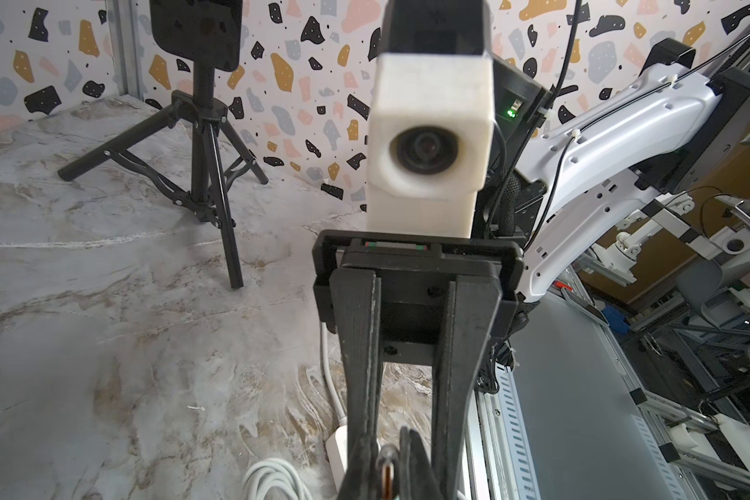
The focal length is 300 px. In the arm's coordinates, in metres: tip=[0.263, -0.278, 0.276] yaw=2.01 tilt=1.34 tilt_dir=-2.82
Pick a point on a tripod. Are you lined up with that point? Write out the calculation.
Tripod: at (197, 108)
Spot straight below the gripper: below the picture
Gap right in the picture ≈ -0.212 m
Gap up in the picture ≈ 0.367 m
Picture right, in the arm's axes = (cos(yaw), sin(yaw)) = (cos(2.01), sin(2.01)) = (-0.425, 0.905)
Picture up, in the arm's axes = (-sin(yaw), cos(yaw)) = (-0.905, -0.425)
Move = gap right × picture right + gap up × picture up = -0.212 × (-0.425, 0.905) + 0.367 × (-0.905, -0.425) = (-0.242, -0.348) m
New position = tip + move = (0.263, -0.278) + (-0.242, -0.348) = (0.021, -0.626) m
Length of the move = √((-0.242)² + (-0.348)²) = 0.424 m
Lined up (within 0.02 m)? 0.424 ≥ 0.02, so no
